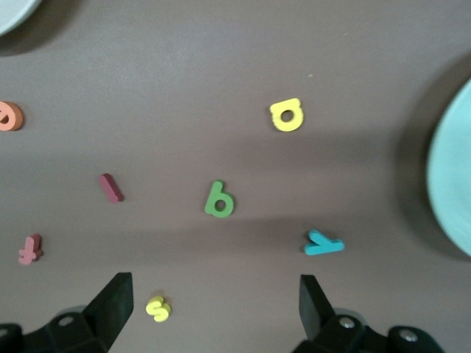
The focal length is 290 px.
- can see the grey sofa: no
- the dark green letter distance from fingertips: 0.103 m
